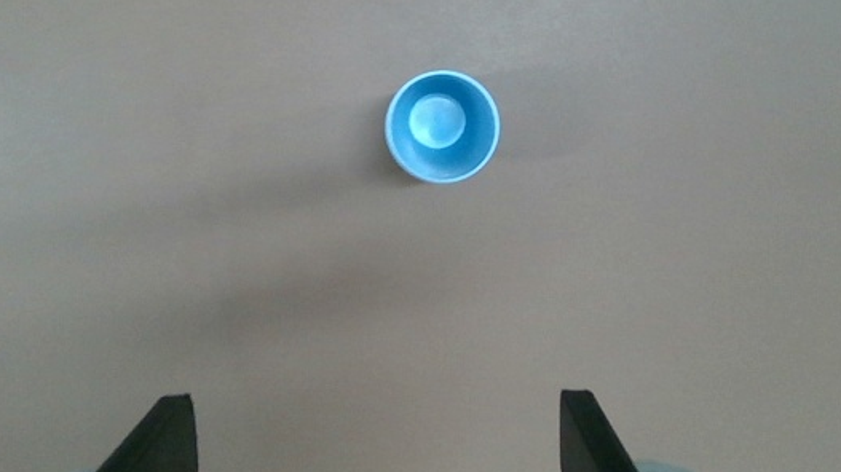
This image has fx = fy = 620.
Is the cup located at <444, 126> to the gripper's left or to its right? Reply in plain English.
Relative to the gripper, the cup located at <444, 126> is on the right.
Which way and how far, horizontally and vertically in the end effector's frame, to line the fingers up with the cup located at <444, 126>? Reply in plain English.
To center the cup located at <444, 126> on the tool axis, the gripper moves 3.6cm right and 6.0cm up.
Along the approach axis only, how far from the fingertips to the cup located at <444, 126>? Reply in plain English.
For the fingertips to be even with the cup located at <444, 126>, the arm must advance 37.7cm.
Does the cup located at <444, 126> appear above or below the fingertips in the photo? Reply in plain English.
In the photo, the cup located at <444, 126> is above the fingertips.
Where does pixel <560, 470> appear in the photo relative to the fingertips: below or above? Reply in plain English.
In the photo, pixel <560, 470> is below the fingertips.
